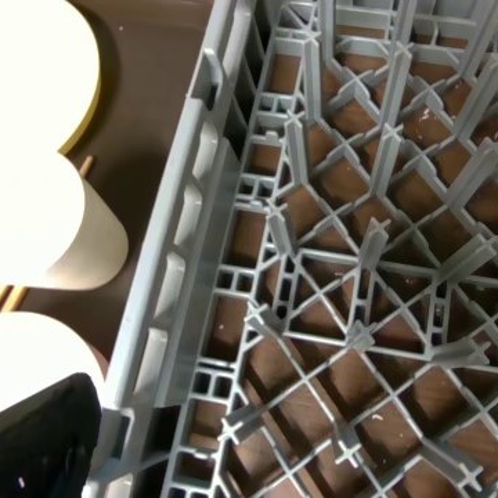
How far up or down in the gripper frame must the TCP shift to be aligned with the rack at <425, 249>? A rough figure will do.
You'd move 5 centimeters down.

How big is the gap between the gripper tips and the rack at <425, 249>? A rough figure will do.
I estimate 22 centimeters.

